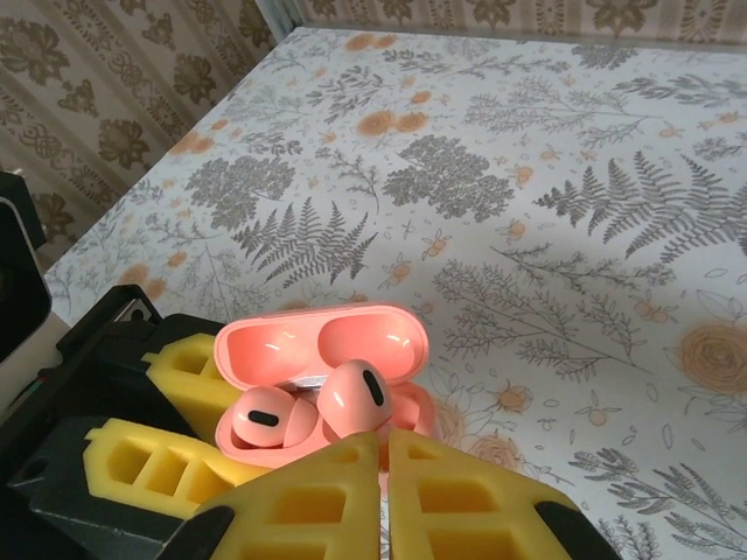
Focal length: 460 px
Tell me the width of the tiny pink earbud near 271,419 in the real world. No need to be exact. Don't use digits.
two centimetres
